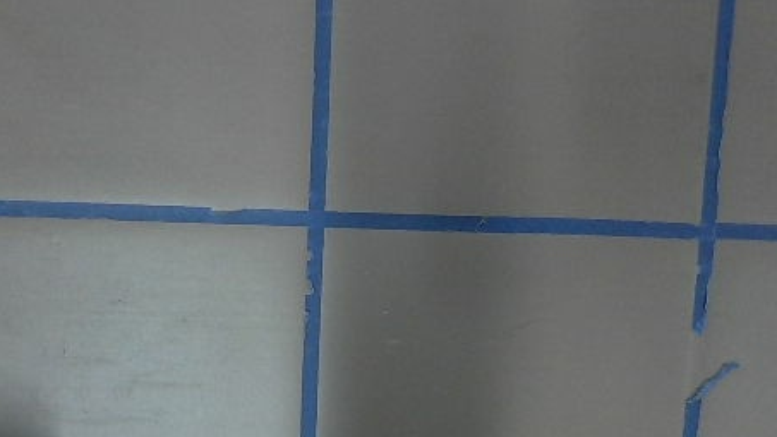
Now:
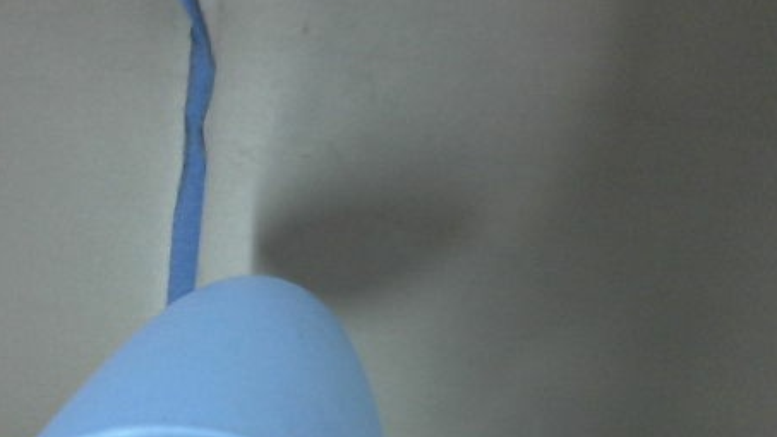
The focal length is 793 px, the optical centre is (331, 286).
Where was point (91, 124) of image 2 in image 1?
out of view
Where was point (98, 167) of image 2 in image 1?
out of view
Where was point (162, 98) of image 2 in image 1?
out of view
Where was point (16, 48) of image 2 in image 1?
out of view
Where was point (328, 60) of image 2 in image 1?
out of view
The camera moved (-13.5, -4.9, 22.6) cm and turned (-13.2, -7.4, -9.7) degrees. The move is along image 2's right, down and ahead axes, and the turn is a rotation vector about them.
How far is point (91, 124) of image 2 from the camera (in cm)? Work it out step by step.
In image 1: out of view, so can't triangulate
Estimated depth ≈ 28.3 cm
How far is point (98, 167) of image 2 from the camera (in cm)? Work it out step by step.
In image 1: out of view, so can't triangulate
Estimated depth ≈ 28.7 cm
